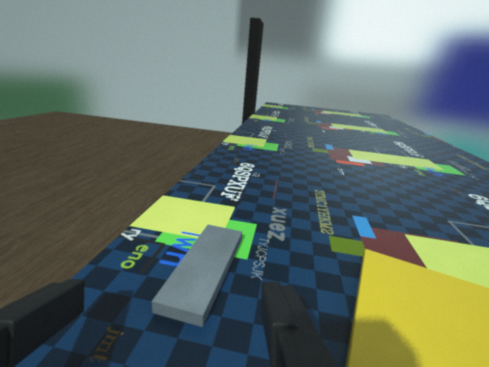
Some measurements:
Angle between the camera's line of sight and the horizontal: 23 degrees
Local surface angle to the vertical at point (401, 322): 90 degrees
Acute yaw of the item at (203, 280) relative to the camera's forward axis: 12 degrees
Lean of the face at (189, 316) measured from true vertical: 1 degree
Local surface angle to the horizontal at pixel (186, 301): 0 degrees
